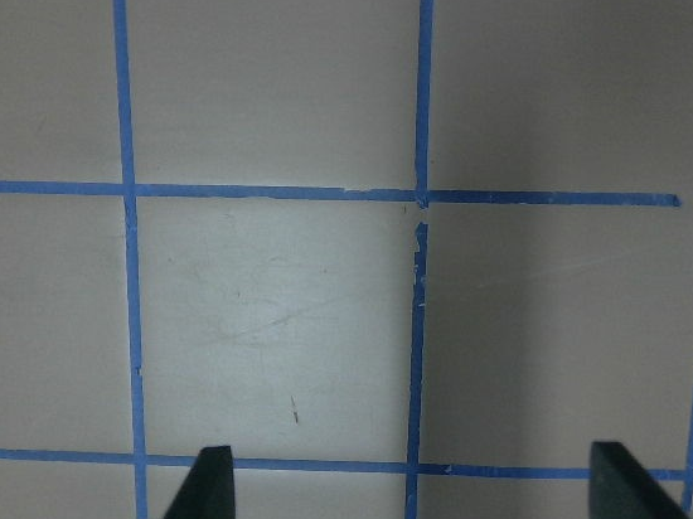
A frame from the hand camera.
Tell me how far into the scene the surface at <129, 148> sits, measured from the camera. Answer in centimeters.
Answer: Looks like 47.6 cm.
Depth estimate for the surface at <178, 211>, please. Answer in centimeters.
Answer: The camera is 48.3 cm from the surface at <178, 211>.
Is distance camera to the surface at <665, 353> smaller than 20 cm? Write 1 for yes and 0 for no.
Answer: 0
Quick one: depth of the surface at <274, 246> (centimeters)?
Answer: It's 48.4 cm away.
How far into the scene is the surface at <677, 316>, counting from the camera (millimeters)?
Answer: About 475 mm.
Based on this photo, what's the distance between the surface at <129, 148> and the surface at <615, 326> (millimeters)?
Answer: They're about 424 mm apart.
